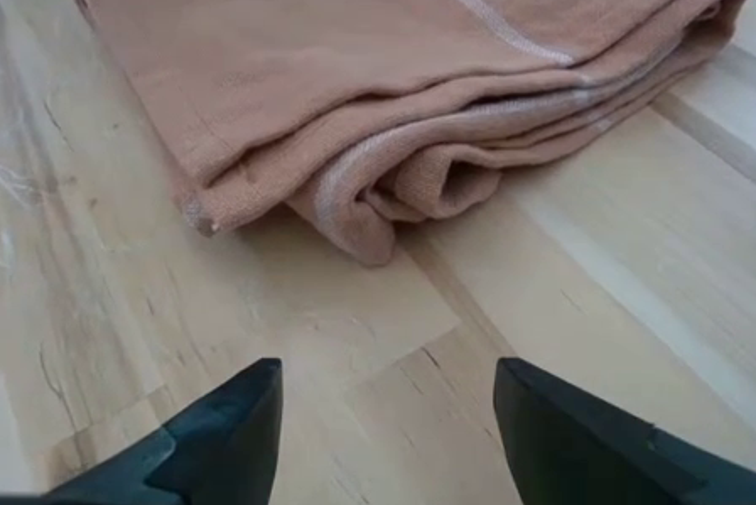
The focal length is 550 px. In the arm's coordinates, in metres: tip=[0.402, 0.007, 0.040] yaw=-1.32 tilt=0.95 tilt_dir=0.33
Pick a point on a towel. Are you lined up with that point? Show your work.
Towel: at (350, 103)
Spot straight below the gripper: (405, 465)
Error right in the image ≈ -0.011 m
Error up in the image ≈ 0.112 m
Image right, in the arm's axes = (cos(yaw), sin(yaw)) = (cos(-1.32), sin(-1.32)) = (0.248, -0.969)
Image up, in the arm's axes = (-sin(yaw), cos(yaw)) = (0.969, 0.248)
Move = error right × image right + error up × image up = -0.011 × (0.248, -0.969) + 0.112 × (0.969, 0.248) = (0.106, 0.038) m
Target = tip + move = (0.402, 0.007) + (0.106, 0.038) = (0.508, 0.045) m
Distance to move = √(0.106² + 0.038²) = 0.113 m
Lined up (within 0.02 m)? 0.113 ≥ 0.02, so no
